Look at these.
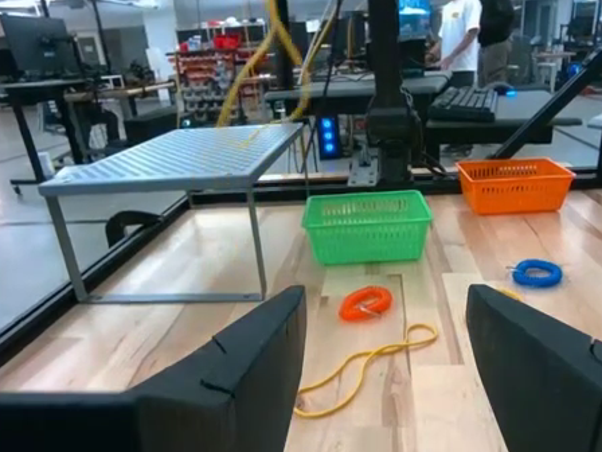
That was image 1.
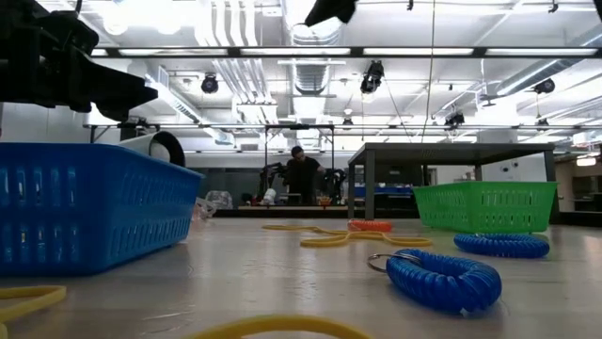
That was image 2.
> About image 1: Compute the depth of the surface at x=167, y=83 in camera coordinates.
Approximately 407.7 cm.
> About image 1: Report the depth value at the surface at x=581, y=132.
Approximately 74.7 cm.
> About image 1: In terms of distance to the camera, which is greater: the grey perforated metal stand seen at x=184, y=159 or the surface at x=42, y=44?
The surface at x=42, y=44.
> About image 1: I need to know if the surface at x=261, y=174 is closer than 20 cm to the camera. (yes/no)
No.
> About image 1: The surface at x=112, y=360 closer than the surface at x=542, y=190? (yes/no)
Yes.
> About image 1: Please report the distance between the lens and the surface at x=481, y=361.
Approximately 9.2 cm.
